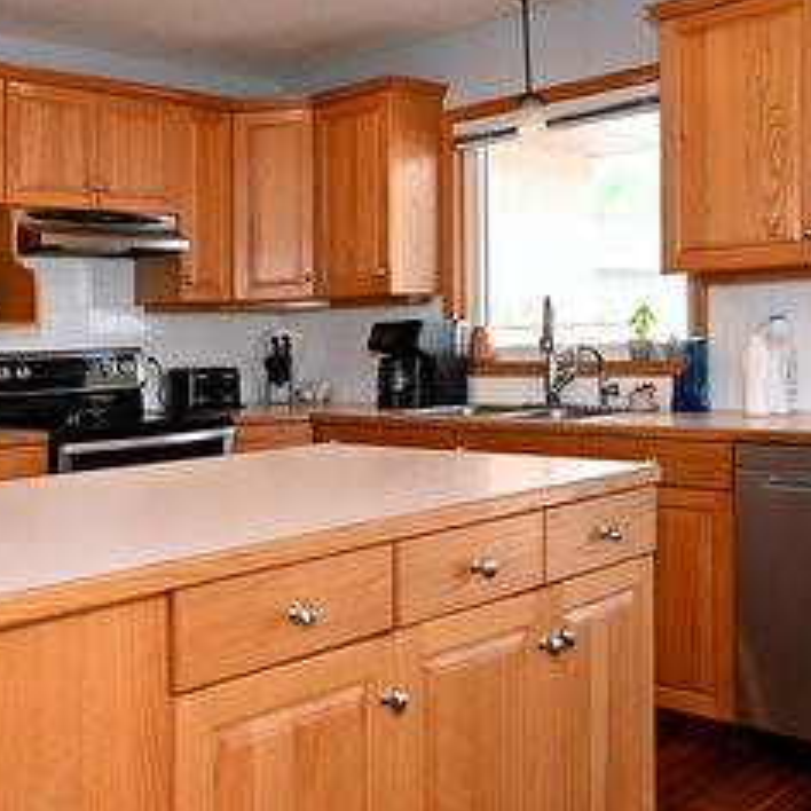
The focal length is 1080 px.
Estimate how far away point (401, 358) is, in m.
4.566
